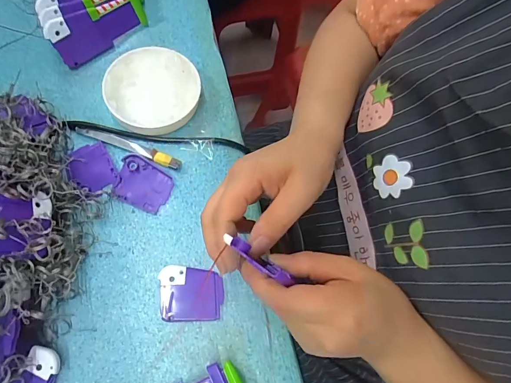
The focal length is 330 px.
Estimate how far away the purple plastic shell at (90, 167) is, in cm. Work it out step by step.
Opposite edges: (81, 147), (102, 191)
True size ≈ 5.3 cm
Apparent size = √((102 − 81)² + (191 − 147)²) = 49 px
Distance from the camera = focal length × true size / apparent size = 330 × 5.3 / 49 = 35.7 cm
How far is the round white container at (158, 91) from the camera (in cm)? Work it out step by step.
Opposite edges: (101, 89), (201, 89)
True size ≈ 11.5 cm
Apparent size = 201 − 101 = 100 px
Distance from the camera = focal length × true size / apparent size = 330 × 11.5 / 100 = 38.0 cm
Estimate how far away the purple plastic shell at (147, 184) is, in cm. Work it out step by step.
Opposite edges: (118, 172), (169, 198)
True size ≈ 6.2 cm
Apparent size = √((169 − 118)² + (198 − 172)²) = 57 px
Distance from the camera = focal length × true size / apparent size = 330 × 6.2 / 57 = 35.9 cm
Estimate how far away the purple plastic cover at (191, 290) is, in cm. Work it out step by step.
Opposite edges: (159, 293), (224, 293)
True size ≈ 6.4 cm
Apparent size = 224 − 159 = 65 px
Distance from the camera = focal length × true size / apparent size = 330 × 6.4 / 65 = 32.5 cm
